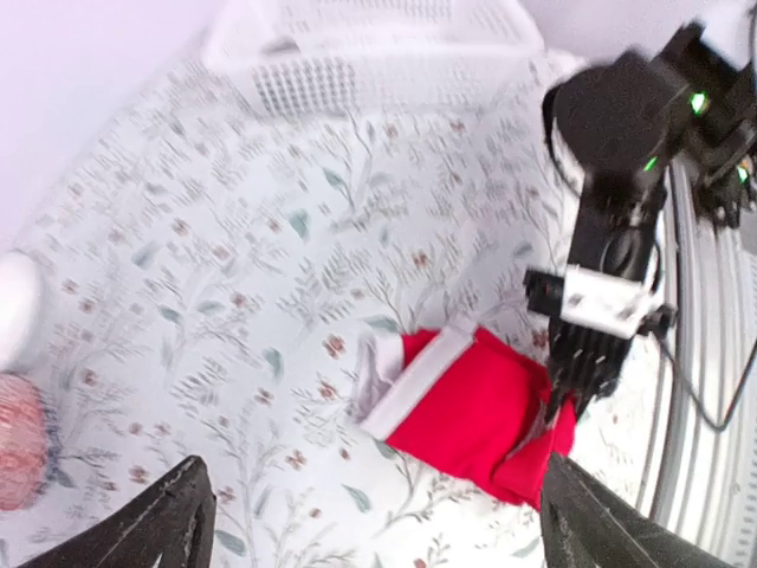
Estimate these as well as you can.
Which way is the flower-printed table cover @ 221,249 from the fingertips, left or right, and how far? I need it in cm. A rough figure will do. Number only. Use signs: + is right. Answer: -14
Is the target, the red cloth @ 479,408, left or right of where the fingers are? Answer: right
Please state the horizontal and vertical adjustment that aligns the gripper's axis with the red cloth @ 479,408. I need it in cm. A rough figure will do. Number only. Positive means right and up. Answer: 7, -11
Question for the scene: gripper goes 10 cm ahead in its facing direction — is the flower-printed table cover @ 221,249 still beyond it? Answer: yep
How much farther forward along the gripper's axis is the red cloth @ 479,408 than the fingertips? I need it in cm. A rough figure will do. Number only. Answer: 14
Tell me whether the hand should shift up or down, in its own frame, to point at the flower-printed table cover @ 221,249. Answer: down
